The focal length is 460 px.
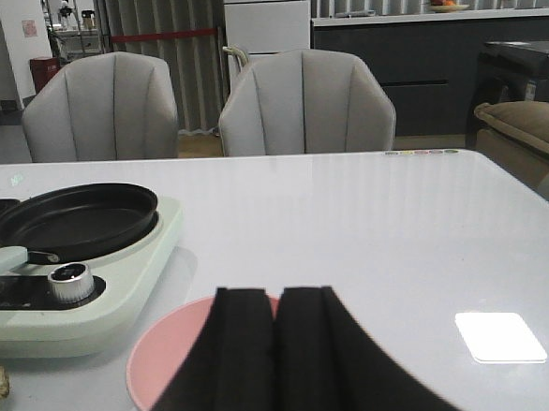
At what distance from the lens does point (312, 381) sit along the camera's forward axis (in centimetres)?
8.1

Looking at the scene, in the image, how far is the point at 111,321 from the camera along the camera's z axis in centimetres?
36.3

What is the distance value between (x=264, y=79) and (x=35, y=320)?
1074mm

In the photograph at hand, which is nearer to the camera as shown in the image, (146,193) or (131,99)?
(146,193)

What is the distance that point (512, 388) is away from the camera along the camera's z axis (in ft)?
1.15

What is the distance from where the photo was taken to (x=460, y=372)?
369mm

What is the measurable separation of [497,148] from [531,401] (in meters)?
1.36

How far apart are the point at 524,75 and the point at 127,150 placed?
1466 mm

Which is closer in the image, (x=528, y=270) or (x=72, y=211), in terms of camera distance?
(x=528, y=270)

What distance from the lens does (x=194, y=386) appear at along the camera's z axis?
76mm

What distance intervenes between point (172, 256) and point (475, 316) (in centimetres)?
33.4

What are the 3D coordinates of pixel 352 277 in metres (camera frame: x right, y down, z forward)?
(0.084, 0.078, 0.500)

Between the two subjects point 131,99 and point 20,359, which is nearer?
point 20,359

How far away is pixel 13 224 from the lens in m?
0.50

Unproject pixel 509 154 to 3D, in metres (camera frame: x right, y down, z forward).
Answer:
(0.732, -0.158, 1.462)

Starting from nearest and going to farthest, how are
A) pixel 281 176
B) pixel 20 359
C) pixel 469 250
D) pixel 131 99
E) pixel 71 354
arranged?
pixel 71 354
pixel 20 359
pixel 469 250
pixel 281 176
pixel 131 99

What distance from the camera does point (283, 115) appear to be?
1.33m

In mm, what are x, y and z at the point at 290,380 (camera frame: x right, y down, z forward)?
(3, 31, 81)

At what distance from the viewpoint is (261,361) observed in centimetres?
8.5

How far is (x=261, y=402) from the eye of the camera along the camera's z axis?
75 millimetres

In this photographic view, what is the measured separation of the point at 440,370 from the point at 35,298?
331 millimetres

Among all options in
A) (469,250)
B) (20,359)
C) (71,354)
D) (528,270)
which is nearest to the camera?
(71,354)

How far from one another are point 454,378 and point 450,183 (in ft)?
1.45
